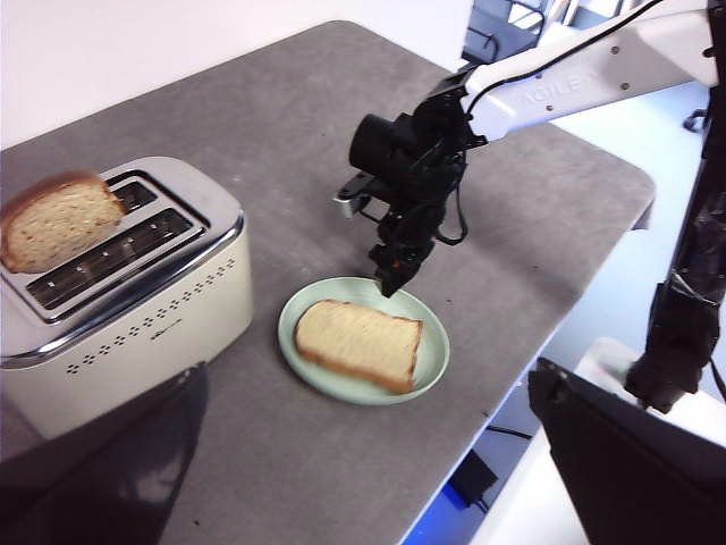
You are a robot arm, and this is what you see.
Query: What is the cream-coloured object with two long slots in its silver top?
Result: It is a toaster.
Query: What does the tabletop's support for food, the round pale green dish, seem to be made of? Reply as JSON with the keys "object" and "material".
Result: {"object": "round pale green dish", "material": "ceramic or plastic"}
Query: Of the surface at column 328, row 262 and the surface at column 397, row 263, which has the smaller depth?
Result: That would be the surface at column 397, row 263.
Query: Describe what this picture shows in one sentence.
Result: A robot arm reaches over a grey table toward a slice of bread on a green plate, next to a cream toaster with another slice of bread in it.
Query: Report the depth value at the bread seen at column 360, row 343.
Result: 596mm.
